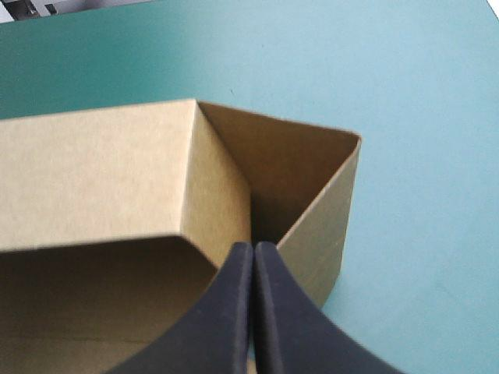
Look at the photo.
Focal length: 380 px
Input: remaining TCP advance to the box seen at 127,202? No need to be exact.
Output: 0.08 metres
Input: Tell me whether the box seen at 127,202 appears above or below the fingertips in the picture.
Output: above
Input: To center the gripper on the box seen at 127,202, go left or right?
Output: left
